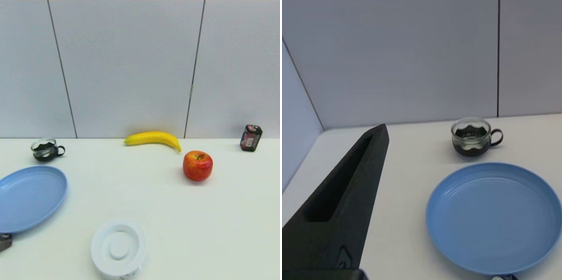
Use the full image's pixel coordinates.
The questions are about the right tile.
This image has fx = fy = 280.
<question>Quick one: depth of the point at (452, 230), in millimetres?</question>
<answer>409</answer>
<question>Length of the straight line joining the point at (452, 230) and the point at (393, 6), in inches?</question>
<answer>15.8</answer>
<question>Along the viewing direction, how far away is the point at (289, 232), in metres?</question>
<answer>0.076</answer>
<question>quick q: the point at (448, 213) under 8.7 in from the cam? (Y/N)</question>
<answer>N</answer>
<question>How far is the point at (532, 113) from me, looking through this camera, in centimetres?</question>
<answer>61.6</answer>
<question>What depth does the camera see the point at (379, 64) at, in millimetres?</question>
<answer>593</answer>
